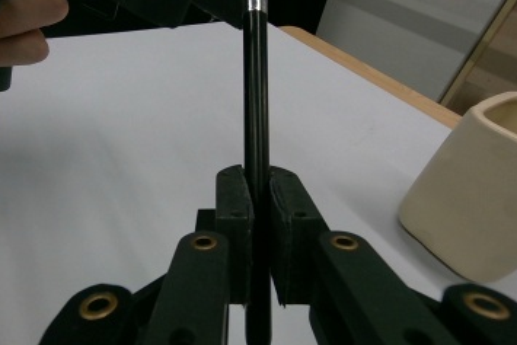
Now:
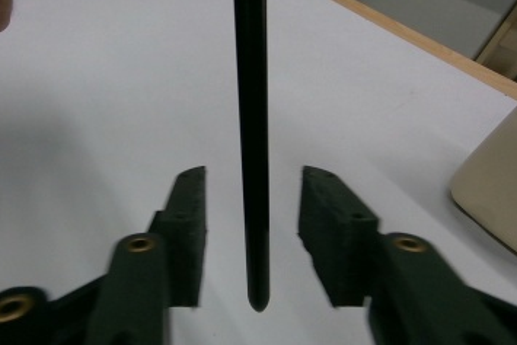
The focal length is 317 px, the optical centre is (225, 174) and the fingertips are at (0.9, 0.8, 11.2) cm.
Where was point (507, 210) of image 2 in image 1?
[442, 233]
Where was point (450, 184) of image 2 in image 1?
[399, 209]
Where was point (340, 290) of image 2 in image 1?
[287, 288]
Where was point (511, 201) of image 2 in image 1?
[445, 225]
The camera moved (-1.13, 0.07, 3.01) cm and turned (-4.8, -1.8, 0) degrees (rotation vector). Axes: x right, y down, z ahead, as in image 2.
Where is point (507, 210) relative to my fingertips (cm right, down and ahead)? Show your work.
Match in image 1: (442, 233)
Lens distortion: small
Without the rotation = (442, 233) rotated by (4.8, 1.8, 0) degrees = (454, 207)
Disparity in x = 454 - 507 = -53 px
Pixels from centre = 454 - 225 = 229 px
Depth = (focal length * move right - pixels from centre * move ahead) / disparity = (317 * (-1.13) - 229 * 3.01) / (-53) = (-358.21 - 689.29) / (-53) = -1047.5 / (-53) = 19.8 cm
Right of the camera: about 17.8 cm
Down from the camera: about 2.3 cm
Offset = (right, down, depth) - fingertips = (17.8, 2.3, 19.8) - (0.9, 0.8, 11.2) = (16.9, 1.5, 8.6) cm
Between the fingers? no
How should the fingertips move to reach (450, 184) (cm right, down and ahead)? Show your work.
Match in image 1: (399, 209)
Lens distortion: small
Without the rotation = (399, 209) rotated by (4.8, 1.8, 0) degrees = (411, 183)
Disparity in x = 411 - 450 = -39 px
Pixels from centre = 411 - 225 = 186 px
Depth = (focal length * move right - pixels from centre * move ahead) / disparity = (317 * (-1.13) - 186 * 3.01) / (-39) = (-358.21 - 559.86) / (-39) = -918.07 / (-39) = 23.5 cm
Right of the camera = (x - centre x) * depth / focal length = (450 - 225) * 23.5 / 317 = 16.7 cm
Down from the camera = (y - centre y) * depth / focal length = (184 - 174) * 23.5 / 317 = 0.7 cm
Offset = (right, down, depth) - fingertips = (16.7, 0.7, 23.5) - (0.9, 0.8, 11.2) = (15.8, -0.1, 12.3) cm
Between the fingers? no
